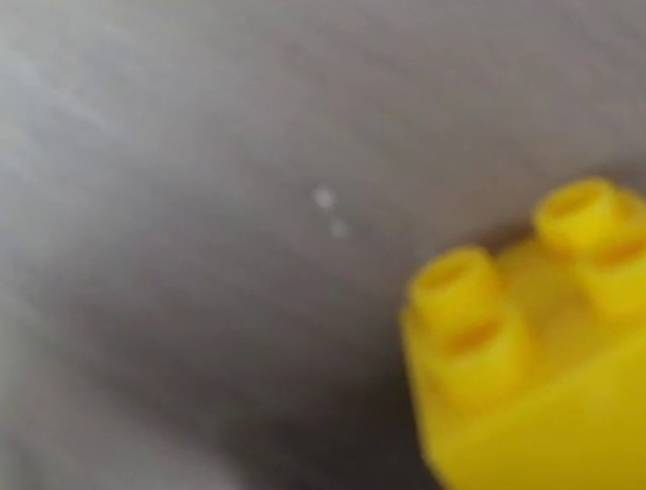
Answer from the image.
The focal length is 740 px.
### Give me the range from the camera to the point at <505, 268>.
(a) 122 mm (b) 53 mm (c) 184 mm (d) 80 mm
d

### How far does the point at <13, 181> lie from the point of view of this shot?
(a) 59 mm (b) 41 mm (c) 85 mm (d) 121 mm
c

### Find out if the point at <464, 209> is farther than 40 mm from the camera
(a) Yes (b) No
a

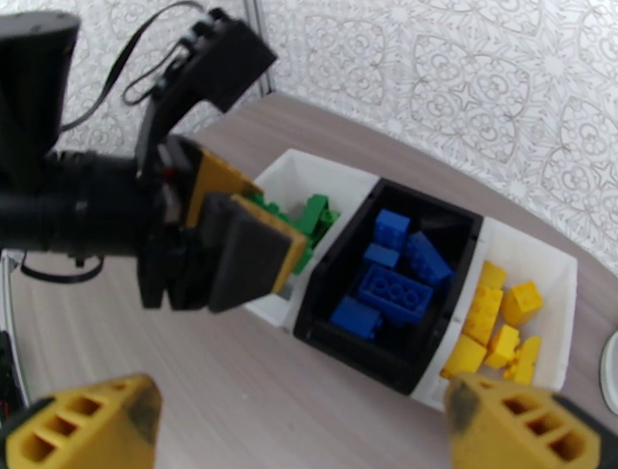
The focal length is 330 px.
### Give me the range from the camera to the point at <182, 61>.
(a) 67 mm (b) 267 mm (c) 134 mm (d) 533 mm
c

### How far does the point at <188, 450> lie from the point of view of this shot?
(a) 1135 mm (b) 241 mm (c) 111 mm (d) 523 mm
b

### Find out if the point at <201, 116> is farther than 1000 mm from the camera
(a) No (b) Yes
a

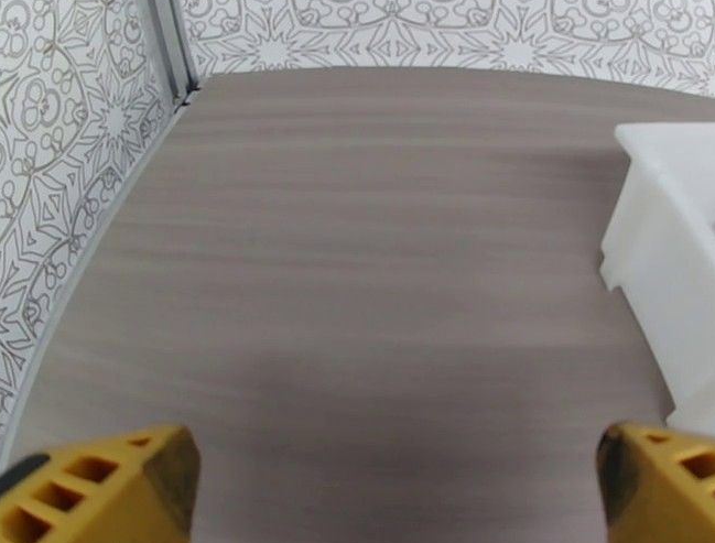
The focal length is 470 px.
### Give me the range from the camera to the point at <524, 189>.
(a) 401 mm (b) 596 mm (c) 270 mm
c

### How far does the point at <684, 335> lie from the point of view of this shot?
(a) 313 mm (b) 157 mm
b

### Find out if the point at <433, 99> is farther than 200 mm from the camera
(a) No (b) Yes
b

